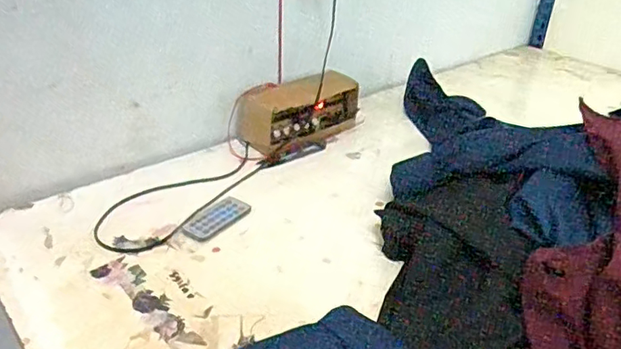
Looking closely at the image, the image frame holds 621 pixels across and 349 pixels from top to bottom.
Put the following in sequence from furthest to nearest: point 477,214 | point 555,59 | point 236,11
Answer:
1. point 555,59
2. point 236,11
3. point 477,214

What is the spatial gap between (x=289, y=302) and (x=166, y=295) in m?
0.123

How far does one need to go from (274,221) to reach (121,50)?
289 millimetres

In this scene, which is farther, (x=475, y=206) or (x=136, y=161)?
(x=136, y=161)

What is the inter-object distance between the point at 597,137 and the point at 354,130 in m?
0.364

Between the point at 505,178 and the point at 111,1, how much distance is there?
497mm

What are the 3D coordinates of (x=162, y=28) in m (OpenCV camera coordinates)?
(-0.194, -0.192, 0.703)

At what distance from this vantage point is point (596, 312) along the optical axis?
430 mm

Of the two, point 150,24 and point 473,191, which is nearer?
point 473,191

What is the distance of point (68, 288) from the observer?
54.2 centimetres

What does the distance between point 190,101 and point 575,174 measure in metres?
0.502

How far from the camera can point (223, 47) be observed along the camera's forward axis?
0.765 metres

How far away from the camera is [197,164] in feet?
2.439

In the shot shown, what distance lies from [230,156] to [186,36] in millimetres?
174

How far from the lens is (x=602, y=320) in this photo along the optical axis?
425mm

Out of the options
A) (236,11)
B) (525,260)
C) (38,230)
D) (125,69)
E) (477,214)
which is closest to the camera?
(525,260)

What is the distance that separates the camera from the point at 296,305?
53.2 cm

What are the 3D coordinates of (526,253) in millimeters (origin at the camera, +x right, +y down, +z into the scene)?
(196, 72, 487)

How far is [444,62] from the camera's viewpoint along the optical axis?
1.086m

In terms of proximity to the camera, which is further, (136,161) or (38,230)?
(136,161)

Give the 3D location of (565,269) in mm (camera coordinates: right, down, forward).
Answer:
(221, 82, 466)

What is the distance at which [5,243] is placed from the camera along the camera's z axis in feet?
1.930

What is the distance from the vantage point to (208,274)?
56.8 centimetres
